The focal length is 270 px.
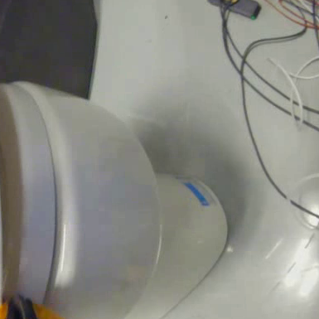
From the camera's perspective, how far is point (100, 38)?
0.779m

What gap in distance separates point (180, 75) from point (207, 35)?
0.136m

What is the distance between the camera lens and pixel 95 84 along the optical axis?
77.5cm

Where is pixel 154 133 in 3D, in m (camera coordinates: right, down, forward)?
(-0.009, -0.065, 0.617)

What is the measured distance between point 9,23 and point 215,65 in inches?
19.90

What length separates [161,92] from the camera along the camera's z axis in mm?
620

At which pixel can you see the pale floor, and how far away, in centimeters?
(168, 42), 62.1 centimeters

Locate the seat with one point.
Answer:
(23, 192)

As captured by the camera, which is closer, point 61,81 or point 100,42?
point 61,81

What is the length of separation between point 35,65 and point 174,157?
44.2 cm

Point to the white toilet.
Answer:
(103, 208)

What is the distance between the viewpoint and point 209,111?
21.34 inches

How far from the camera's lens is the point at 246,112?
19.46 inches

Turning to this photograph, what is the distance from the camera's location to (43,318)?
0.099 m

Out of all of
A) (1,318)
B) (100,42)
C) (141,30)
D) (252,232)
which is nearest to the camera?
(1,318)

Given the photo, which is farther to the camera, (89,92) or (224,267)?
(89,92)

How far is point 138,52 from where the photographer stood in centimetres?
67.6

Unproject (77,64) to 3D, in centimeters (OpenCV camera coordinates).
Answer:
(-20.6, -32.2, 72.9)

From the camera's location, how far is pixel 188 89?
1.894 ft

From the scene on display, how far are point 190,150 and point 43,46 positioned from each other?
19.09 inches
